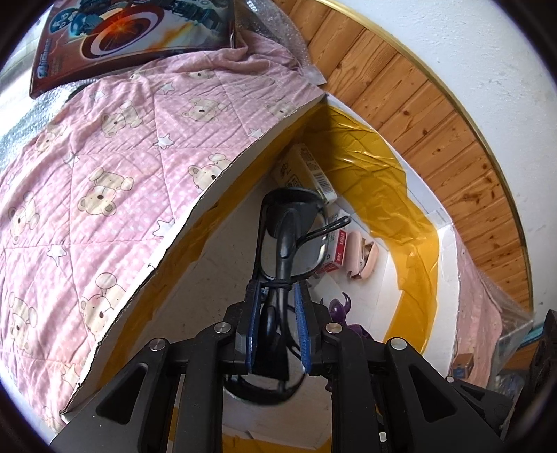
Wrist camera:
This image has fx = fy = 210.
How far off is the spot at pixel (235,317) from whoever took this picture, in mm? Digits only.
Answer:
85
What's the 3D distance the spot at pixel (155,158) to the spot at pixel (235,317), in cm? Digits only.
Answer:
21.3
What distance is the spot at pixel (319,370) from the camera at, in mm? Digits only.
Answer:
63
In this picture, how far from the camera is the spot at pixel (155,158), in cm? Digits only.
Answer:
21.1
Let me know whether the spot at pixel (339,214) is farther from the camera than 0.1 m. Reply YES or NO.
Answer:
YES
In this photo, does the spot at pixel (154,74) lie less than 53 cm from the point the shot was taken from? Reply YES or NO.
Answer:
YES
